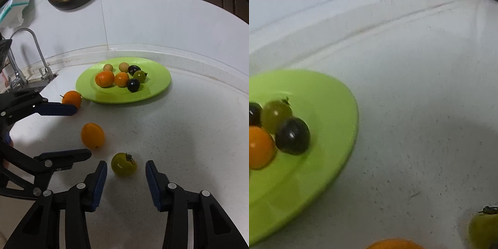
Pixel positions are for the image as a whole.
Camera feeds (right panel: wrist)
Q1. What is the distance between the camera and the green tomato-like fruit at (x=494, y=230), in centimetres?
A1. approximately 12.2 cm

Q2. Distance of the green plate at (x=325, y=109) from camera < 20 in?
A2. yes

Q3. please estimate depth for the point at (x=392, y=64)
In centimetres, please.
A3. approximately 32.0 cm

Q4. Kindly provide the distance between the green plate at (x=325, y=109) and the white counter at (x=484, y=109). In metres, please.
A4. approximately 0.139 m

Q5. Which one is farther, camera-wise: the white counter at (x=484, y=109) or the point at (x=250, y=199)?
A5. the white counter at (x=484, y=109)

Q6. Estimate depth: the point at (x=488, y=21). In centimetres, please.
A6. approximately 44.7 cm

